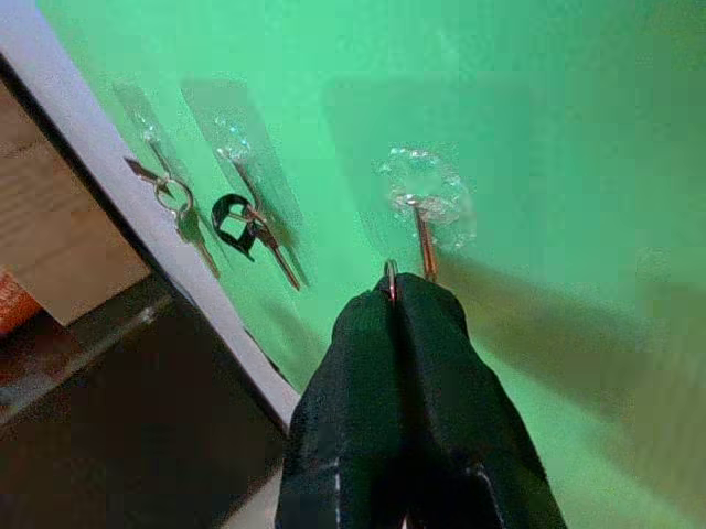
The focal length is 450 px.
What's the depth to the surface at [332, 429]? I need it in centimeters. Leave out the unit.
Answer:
6.0
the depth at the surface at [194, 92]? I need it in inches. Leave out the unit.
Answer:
6.2
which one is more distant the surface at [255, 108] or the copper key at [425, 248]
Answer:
surface at [255, 108]
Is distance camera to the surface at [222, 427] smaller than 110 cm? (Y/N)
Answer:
Y
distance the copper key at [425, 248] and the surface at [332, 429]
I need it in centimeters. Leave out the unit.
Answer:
5.7
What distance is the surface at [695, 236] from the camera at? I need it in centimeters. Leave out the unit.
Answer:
6.0
